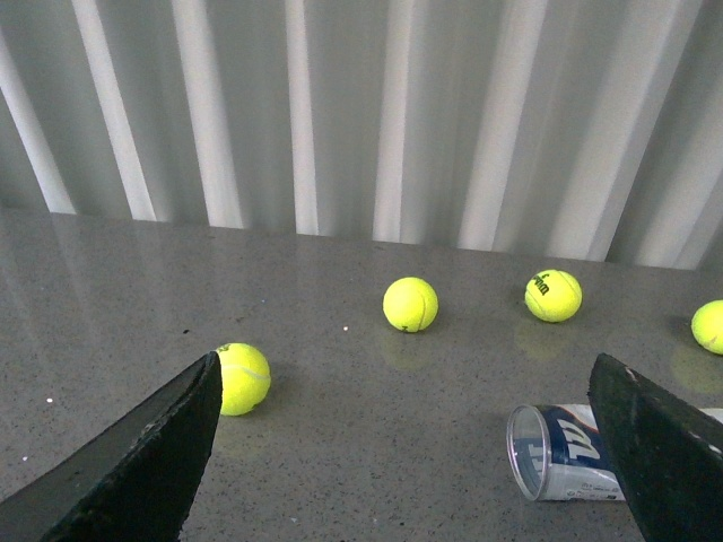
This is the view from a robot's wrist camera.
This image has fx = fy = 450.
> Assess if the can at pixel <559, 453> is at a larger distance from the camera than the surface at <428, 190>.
No.
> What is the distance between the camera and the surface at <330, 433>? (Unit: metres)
~0.420 m.
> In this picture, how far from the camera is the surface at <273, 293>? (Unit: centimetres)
~61.6 cm.
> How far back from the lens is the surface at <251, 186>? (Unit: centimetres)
~74.6 cm.
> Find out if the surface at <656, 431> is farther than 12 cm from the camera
No.
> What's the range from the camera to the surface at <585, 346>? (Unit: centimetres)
~55.3 cm.
